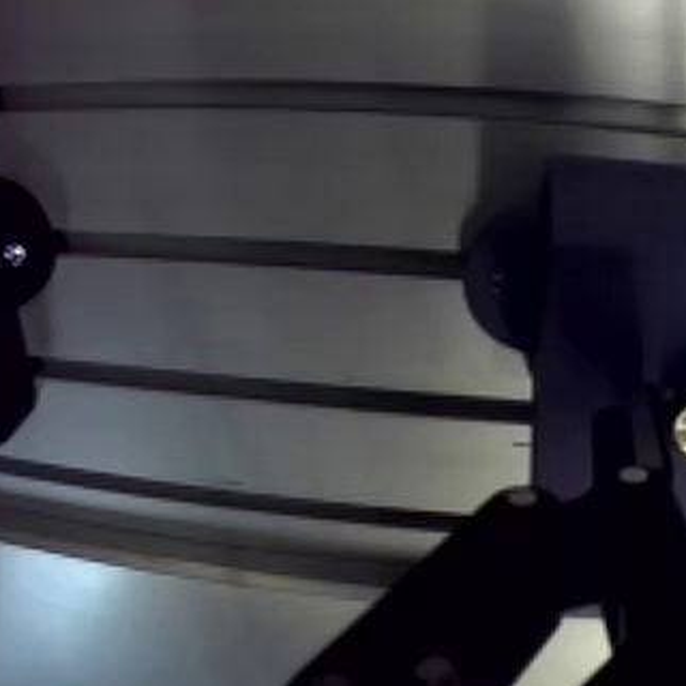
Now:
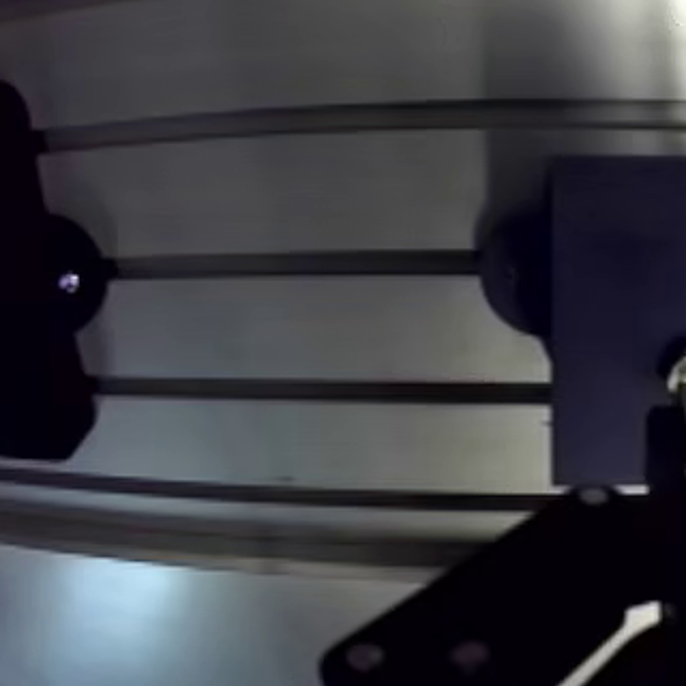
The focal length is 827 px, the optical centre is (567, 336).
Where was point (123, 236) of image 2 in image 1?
[77, 209]
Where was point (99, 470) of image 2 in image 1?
[36, 457]
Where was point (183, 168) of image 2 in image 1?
[147, 138]
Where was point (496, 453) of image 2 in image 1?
[468, 472]
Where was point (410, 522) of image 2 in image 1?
[365, 537]
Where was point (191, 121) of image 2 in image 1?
[160, 87]
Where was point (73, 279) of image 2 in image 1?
[19, 251]
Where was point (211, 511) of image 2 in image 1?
[153, 510]
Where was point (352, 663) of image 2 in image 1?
on the gripper
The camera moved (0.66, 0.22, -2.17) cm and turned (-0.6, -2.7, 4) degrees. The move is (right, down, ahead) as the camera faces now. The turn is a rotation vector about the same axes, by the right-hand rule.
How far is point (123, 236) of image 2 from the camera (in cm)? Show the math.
Same point in image 1: (77, 209)
Lens distortion: too large to triangulate
Estimated depth ≈ 26.1 cm
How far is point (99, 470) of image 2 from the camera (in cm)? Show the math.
Same point in image 1: (36, 457)
Lens distortion: too large to triangulate
Estimated depth ≈ 30.8 cm
